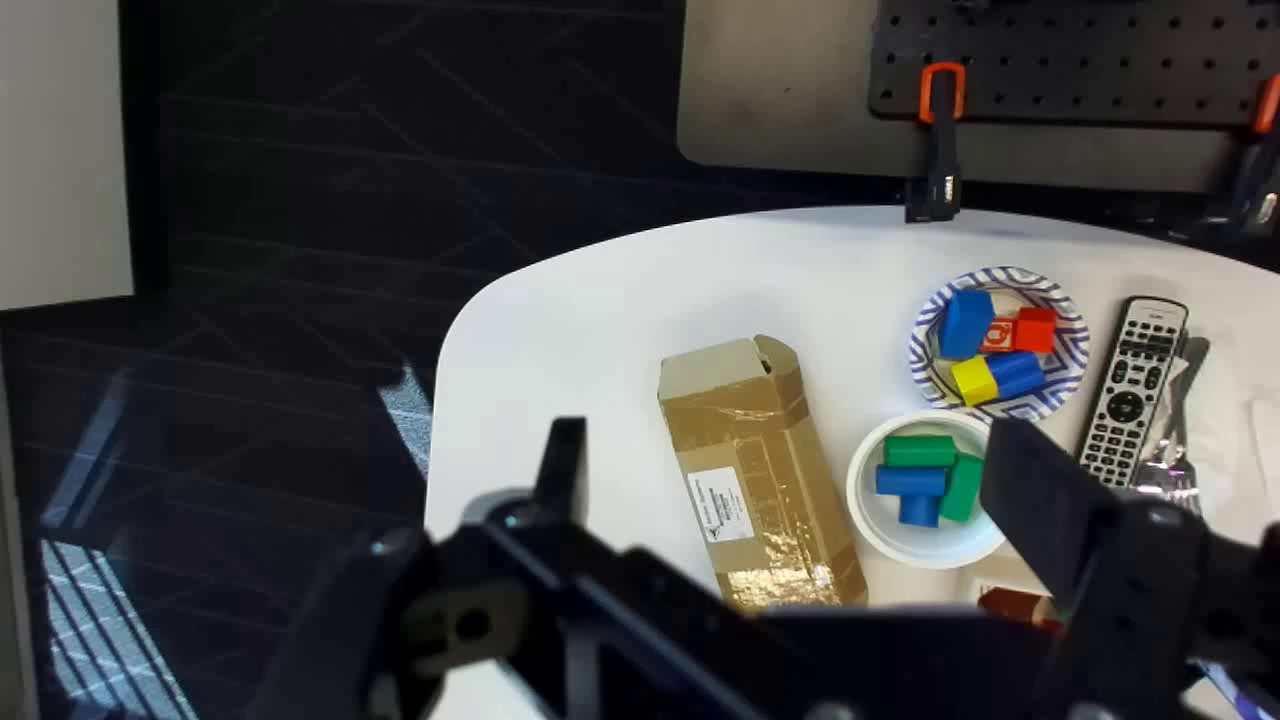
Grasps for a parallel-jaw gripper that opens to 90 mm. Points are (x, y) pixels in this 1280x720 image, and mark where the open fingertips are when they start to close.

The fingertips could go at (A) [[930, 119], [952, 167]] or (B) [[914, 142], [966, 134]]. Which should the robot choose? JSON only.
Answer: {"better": "B", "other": "too_narrow"}

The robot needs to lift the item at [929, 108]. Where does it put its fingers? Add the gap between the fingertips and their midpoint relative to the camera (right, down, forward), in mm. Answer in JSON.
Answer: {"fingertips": [[913, 144], [969, 142]], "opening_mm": 40, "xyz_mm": [229, -169, 568]}

